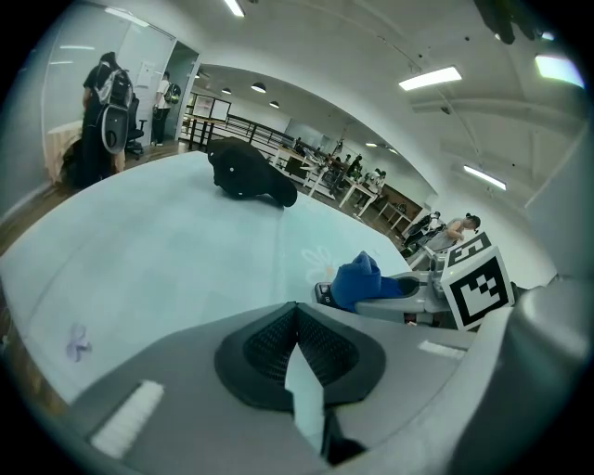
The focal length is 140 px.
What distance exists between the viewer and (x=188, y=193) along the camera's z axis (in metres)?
0.287

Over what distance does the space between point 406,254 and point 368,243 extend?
2.158 m

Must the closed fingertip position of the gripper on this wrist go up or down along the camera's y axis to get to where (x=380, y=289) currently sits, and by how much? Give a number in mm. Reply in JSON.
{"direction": "down", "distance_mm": 23}

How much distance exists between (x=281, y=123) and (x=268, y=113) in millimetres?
662

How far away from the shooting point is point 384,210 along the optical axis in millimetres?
5364

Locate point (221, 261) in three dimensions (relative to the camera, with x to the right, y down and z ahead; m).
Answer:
(-0.121, 0.043, 0.210)

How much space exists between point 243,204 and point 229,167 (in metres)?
0.105

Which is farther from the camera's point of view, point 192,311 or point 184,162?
point 184,162

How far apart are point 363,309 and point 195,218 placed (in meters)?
0.331

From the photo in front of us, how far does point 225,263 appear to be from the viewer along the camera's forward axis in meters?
0.209

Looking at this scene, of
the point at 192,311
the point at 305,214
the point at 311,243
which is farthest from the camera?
the point at 305,214

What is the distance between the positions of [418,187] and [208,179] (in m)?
6.363

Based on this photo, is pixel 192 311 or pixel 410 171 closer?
pixel 192 311

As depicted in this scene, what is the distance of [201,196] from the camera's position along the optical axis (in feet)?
0.995

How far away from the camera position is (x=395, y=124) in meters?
2.608

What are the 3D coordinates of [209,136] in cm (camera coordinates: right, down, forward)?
(-194.1, -219.6, 246.8)

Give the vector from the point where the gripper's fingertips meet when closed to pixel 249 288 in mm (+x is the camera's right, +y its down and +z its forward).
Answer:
(-79, 28, 89)

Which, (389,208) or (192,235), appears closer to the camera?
(192,235)

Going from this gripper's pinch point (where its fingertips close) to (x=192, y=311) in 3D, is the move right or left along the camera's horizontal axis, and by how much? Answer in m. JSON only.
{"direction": "left", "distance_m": 0.134}

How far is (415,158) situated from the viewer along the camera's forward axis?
3.026 metres

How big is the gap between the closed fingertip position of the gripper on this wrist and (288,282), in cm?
13.6

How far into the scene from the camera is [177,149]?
2173 millimetres

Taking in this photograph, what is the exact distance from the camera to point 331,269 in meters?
0.321

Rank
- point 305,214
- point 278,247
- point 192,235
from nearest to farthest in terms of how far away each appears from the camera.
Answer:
point 192,235, point 278,247, point 305,214

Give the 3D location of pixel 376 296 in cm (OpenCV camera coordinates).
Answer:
(10.9, 8.5, 16.6)

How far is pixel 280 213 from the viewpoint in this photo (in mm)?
412

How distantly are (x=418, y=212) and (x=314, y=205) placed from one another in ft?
19.447
